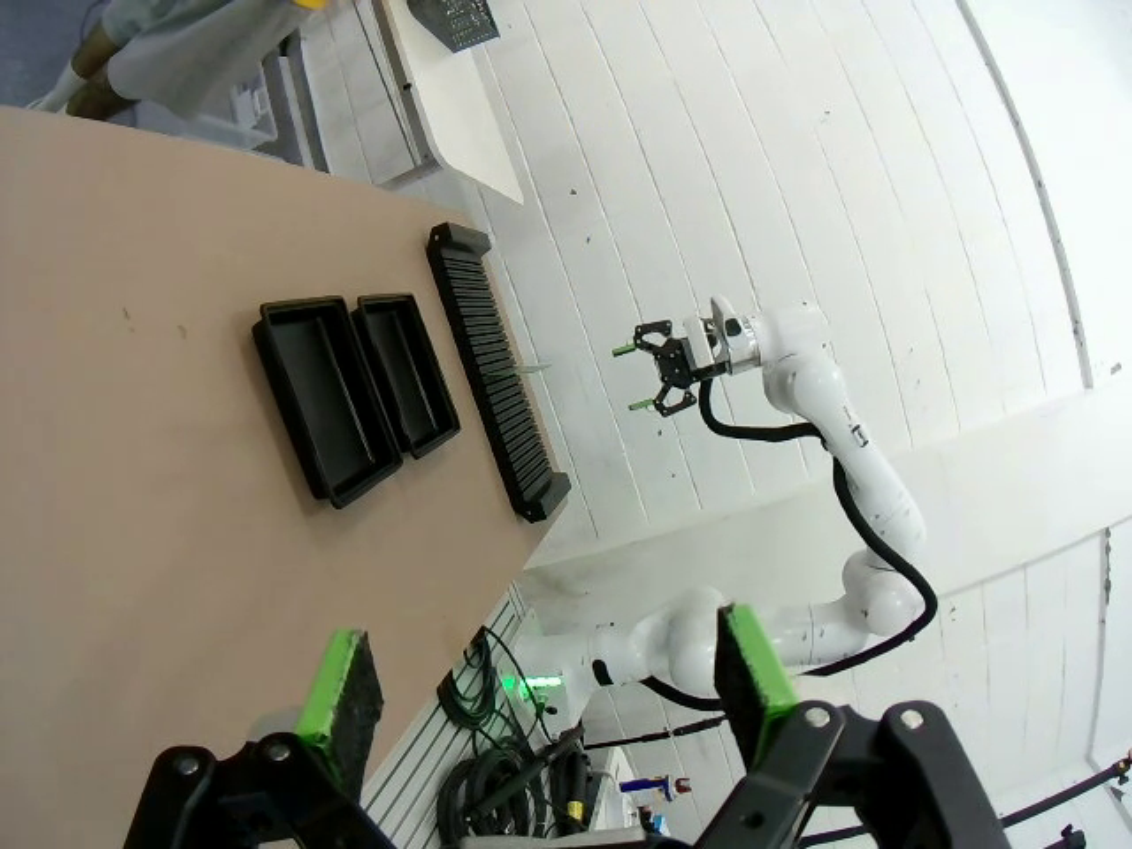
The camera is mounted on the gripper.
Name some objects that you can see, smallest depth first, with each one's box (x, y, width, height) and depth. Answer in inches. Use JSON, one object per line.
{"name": "black plastic tray", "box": [253, 297, 149, 211], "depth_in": 24.1}
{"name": "black plastic tray", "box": [352, 295, 108, 163], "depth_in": 30.5}
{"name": "black slotted rack", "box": [426, 223, 145, 299], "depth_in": 40.2}
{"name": "clear plastic bin", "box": [134, 65, 144, 85], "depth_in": 69.9}

